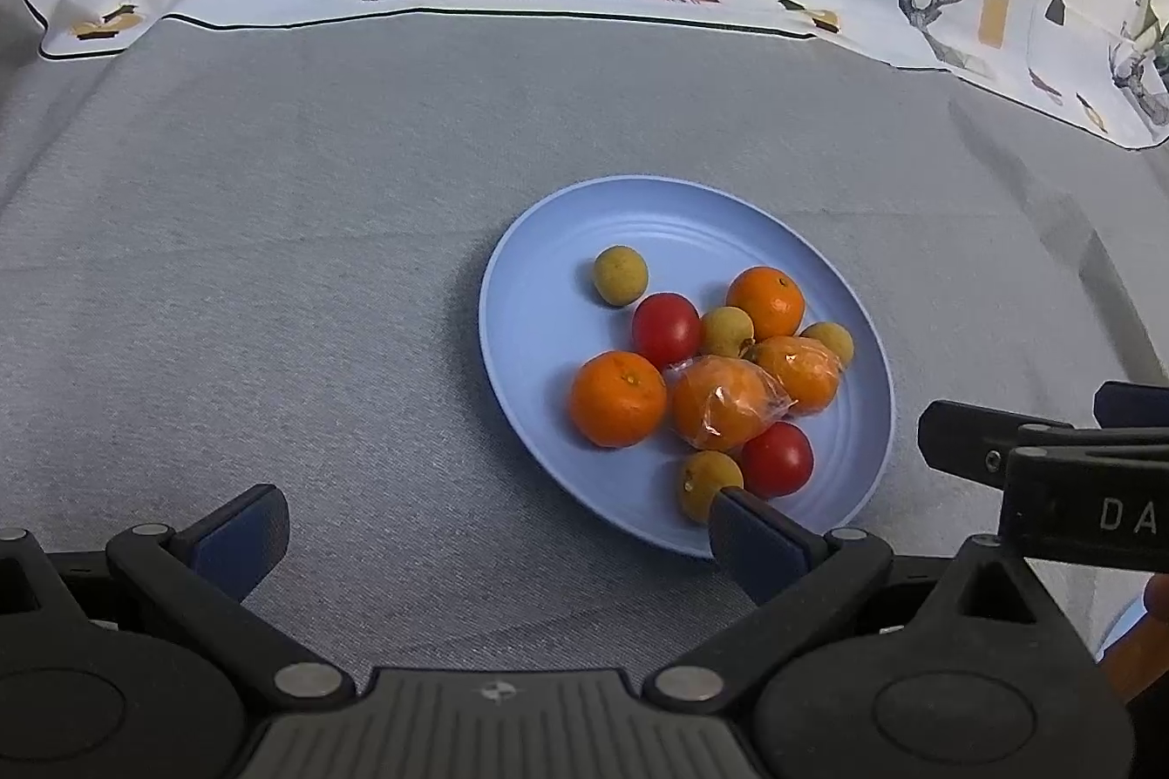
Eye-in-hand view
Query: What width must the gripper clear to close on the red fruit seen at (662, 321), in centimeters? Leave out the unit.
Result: 3.1
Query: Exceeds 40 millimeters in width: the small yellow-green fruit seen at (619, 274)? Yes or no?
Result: No
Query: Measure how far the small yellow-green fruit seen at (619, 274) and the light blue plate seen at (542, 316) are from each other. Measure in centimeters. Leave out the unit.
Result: 4.1
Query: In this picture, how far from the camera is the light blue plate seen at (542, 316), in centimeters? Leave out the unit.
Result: 28.8
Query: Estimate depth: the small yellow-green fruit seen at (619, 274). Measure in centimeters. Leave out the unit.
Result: 29.2
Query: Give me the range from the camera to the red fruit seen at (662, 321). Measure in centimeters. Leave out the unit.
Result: 27.4
